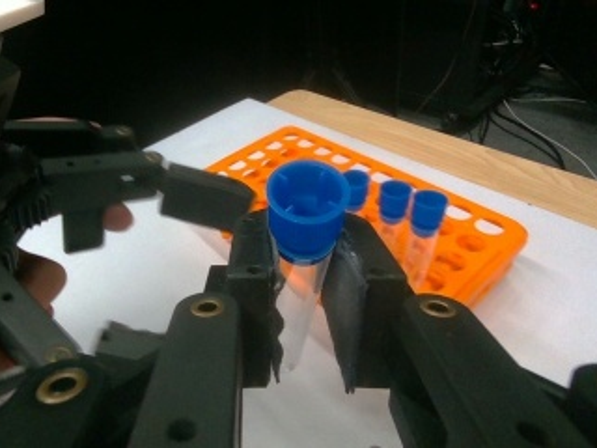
> Who's farther from the camera here, the spot at column 331, row 68 or the spot at column 99, row 202?
The spot at column 331, row 68.
> I need to know which of the spot at column 333, row 178 and the spot at column 127, row 140 is farther from the camera.
The spot at column 127, row 140.
> Is the spot at column 172, row 105 located more distant from the camera compared to the spot at column 359, row 55? True or false?
False.
> i need the depth for the spot at column 163, row 295
[millimetres]
323 mm.
